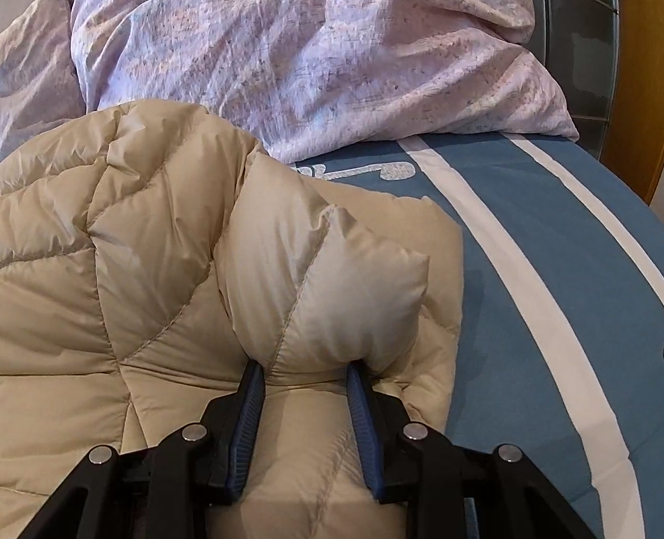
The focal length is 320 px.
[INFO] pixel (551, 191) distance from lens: 22 cm
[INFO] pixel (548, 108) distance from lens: 27 cm
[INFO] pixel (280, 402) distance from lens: 10 cm
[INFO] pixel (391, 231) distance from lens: 12 cm
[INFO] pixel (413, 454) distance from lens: 7 cm
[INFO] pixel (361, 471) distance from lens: 7 cm
